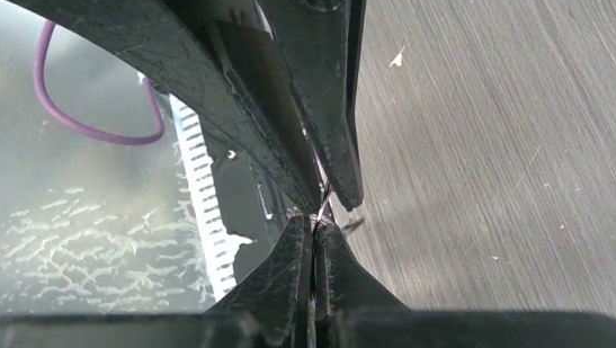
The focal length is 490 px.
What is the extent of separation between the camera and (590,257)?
362mm

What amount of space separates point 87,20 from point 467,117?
1.203 ft

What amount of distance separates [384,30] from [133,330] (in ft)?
1.46

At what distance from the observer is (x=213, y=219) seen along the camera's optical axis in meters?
0.46

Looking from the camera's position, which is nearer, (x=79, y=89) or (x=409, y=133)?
(x=409, y=133)

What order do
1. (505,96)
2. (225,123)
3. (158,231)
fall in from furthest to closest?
(158,231)
(505,96)
(225,123)

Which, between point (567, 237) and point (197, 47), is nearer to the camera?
point (197, 47)

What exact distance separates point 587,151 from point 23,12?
0.63 metres

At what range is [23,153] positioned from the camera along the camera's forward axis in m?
0.55

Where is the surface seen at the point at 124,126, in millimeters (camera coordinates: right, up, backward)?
(-191, 49, -515)

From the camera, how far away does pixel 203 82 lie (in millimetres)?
110

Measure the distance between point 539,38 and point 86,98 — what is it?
459mm

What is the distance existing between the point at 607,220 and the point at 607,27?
0.16 m

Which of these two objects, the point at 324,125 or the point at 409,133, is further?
the point at 409,133

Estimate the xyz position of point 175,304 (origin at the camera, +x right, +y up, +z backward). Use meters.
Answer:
(-0.124, -0.122, -0.459)

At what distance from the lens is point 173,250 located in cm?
47.0

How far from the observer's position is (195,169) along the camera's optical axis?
48.0 centimetres

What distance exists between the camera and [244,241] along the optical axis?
0.45 m

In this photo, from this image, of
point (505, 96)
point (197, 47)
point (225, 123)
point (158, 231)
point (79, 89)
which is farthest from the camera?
point (79, 89)

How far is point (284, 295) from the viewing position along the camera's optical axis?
0.09 metres

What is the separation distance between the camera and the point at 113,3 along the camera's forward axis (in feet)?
0.28

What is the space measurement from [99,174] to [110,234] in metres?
0.07

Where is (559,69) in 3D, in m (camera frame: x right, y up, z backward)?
(0.208, 0.087, -0.394)
